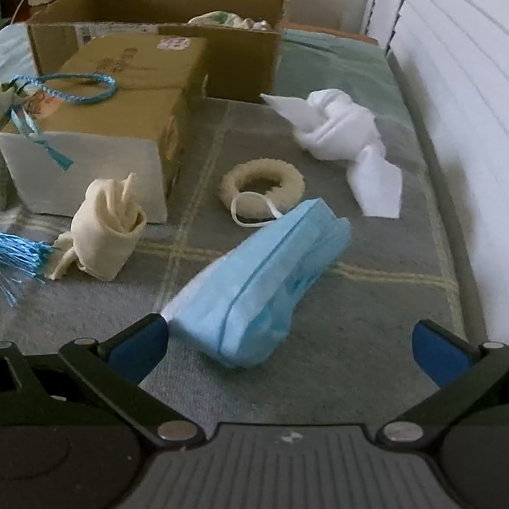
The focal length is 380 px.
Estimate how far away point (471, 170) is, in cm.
24.2
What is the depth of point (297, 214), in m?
0.157
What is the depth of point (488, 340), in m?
0.192
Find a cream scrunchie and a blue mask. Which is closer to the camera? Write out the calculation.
Cream scrunchie: at (288, 193), depth ~ 20.4 cm
Blue mask: at (234, 311), depth ~ 13.3 cm
Compare the depths: 13.3 < 20.4
Closer to the camera: blue mask
